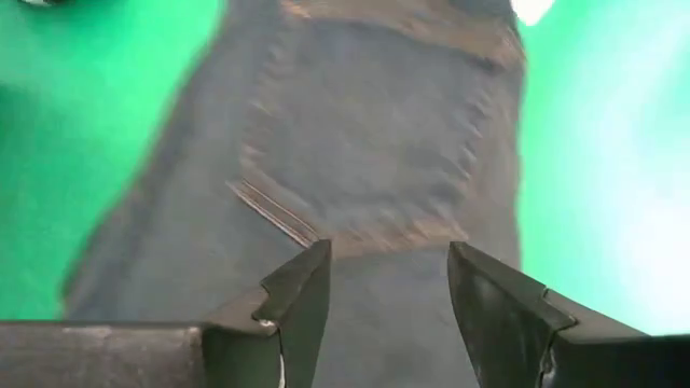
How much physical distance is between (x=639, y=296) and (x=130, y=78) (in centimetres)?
39.3

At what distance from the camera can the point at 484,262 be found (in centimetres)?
8.7

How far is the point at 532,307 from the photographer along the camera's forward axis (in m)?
0.06

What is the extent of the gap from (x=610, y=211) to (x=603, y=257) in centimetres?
3.3

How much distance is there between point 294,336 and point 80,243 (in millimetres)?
239

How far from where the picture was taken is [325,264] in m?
0.09

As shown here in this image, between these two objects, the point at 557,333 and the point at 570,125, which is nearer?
the point at 557,333

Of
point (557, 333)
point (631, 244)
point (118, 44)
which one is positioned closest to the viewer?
point (557, 333)

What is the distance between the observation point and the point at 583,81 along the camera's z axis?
0.26m

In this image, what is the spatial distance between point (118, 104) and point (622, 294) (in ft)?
1.24

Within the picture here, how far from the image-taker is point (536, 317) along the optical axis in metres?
0.06

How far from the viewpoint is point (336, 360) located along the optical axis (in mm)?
196

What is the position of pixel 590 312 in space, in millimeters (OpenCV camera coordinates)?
(44, 21, 63)

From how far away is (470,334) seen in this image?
0.283 feet

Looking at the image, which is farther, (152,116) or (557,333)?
(152,116)

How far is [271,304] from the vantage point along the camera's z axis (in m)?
0.07

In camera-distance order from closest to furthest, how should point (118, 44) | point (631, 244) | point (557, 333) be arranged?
point (557, 333), point (631, 244), point (118, 44)

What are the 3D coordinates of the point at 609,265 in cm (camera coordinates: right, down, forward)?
(16.0, 4.2, 21.1)

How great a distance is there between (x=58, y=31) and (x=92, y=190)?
0.17m

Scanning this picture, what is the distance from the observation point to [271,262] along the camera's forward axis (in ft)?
0.68

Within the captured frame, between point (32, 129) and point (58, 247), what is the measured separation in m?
0.11

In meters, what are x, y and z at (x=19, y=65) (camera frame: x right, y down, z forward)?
(-0.277, -0.112, 0.293)
